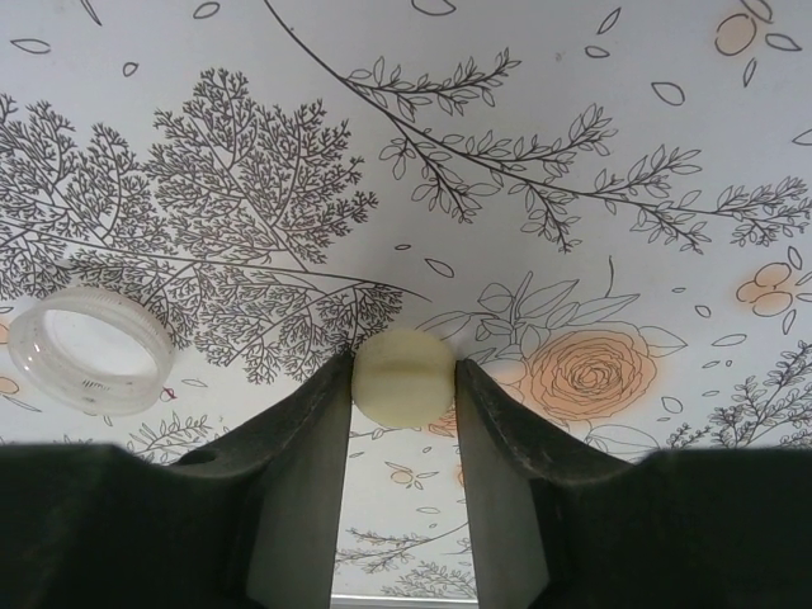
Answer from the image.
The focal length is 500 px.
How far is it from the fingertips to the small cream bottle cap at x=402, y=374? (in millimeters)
12 mm
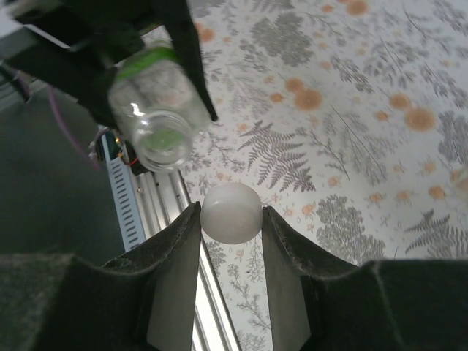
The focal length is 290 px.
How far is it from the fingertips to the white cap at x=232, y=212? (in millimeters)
11 mm
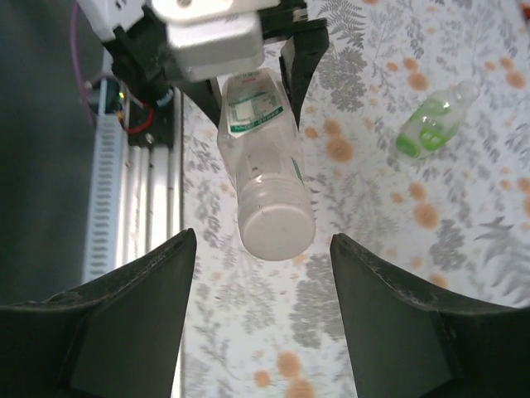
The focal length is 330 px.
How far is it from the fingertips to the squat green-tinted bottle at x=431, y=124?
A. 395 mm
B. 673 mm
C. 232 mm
A
